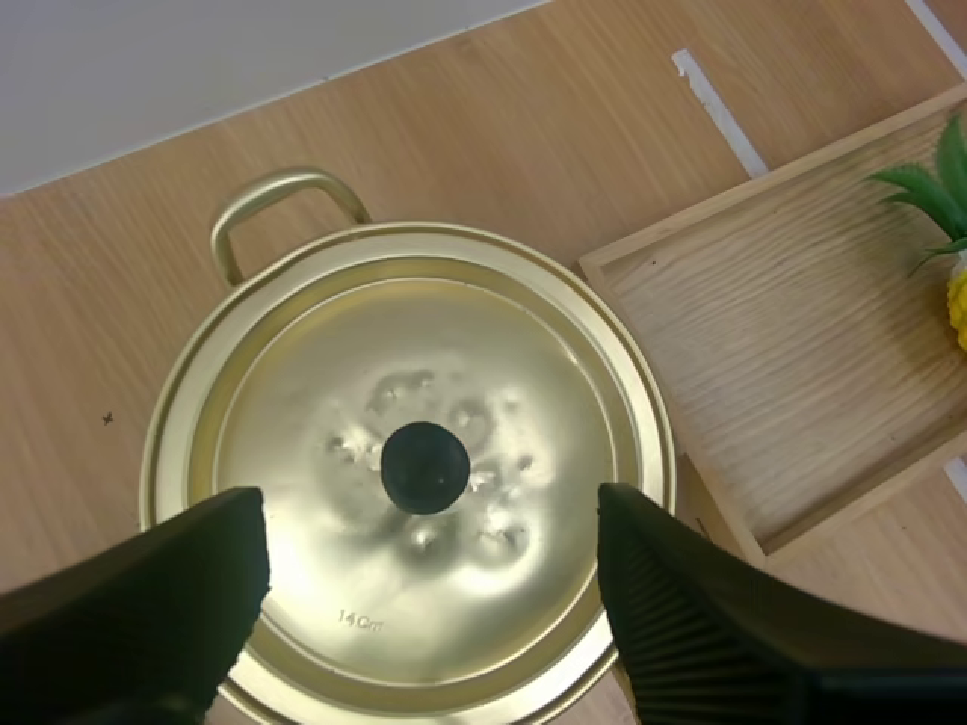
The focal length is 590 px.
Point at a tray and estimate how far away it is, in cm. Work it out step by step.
Position in the image: (786, 334)
Opposite edges: (771, 172), (906, 469)
Span in the image = √((906 - 771)² + (469 - 172)²) = 326 px
Real span ≈ 15.6 cm
Distance from the camera = focal length × real span / span in the image = 590 × 15.6 / 326 = 28.2 cm
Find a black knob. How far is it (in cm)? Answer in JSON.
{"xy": [425, 465], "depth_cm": 16.7}
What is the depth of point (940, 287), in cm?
30.6
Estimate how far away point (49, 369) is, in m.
0.254
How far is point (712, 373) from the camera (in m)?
0.280
